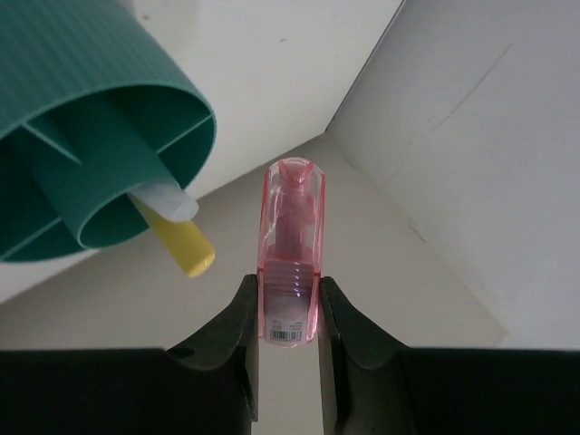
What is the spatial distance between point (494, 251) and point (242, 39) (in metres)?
0.57

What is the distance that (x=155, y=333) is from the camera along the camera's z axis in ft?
1.72

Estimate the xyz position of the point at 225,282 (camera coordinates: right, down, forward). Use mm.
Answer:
(-118, 99, 588)

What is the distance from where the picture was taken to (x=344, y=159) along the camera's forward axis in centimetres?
78.3

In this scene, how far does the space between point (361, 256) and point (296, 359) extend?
0.23 metres

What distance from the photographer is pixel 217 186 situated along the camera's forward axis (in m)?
0.59

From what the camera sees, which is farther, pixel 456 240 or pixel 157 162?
pixel 456 240

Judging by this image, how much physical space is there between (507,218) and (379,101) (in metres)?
0.31

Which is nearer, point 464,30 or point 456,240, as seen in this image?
point 464,30

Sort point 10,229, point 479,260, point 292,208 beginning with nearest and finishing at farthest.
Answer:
point 292,208 < point 10,229 < point 479,260

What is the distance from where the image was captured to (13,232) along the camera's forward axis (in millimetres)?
199

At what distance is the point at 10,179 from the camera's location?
0.670 ft

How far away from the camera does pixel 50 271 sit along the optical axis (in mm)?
442

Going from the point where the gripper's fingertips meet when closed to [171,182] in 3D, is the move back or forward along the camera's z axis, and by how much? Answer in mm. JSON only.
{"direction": "forward", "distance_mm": 50}

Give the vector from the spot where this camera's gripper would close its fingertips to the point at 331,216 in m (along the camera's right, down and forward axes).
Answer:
(0.071, -0.033, 0.560)

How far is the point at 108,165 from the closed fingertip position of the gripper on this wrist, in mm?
111

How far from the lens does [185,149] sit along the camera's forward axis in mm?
262

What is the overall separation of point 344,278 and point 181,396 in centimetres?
64.0

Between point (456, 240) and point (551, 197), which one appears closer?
point (551, 197)

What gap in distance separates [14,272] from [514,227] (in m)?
0.72

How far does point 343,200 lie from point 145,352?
2.336ft

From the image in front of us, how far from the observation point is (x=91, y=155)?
0.592 ft

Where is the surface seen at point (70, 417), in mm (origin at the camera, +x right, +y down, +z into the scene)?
(-19, 16, 29)

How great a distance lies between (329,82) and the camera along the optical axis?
0.55m

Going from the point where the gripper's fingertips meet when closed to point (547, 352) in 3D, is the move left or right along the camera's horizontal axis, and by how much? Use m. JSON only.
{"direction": "right", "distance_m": 0.026}

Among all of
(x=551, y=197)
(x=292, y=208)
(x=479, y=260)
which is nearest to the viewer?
(x=292, y=208)

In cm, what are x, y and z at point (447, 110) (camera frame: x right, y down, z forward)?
(24.9, -18.5, 58.5)
